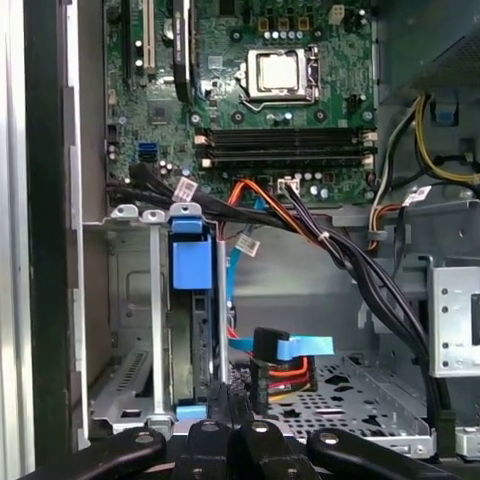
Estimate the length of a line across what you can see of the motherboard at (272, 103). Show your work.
Actual span ≈ 24.3 cm
Endpoints: (107, 103), (374, 103)
Apparent span = 374 − 107 = 267 px
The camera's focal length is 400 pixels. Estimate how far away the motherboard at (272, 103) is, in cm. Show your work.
Depth = focal length × actual span ÷ apparent span = 400 × 24.3 ÷ 267 = 36.4 cm
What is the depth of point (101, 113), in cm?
34.5
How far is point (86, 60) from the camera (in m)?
0.311
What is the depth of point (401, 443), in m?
0.210
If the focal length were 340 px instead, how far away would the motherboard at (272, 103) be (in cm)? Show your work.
Depth = focal length × actual span ÷ apparent span = 340 × 24.3 ÷ 267 = 30.9 cm
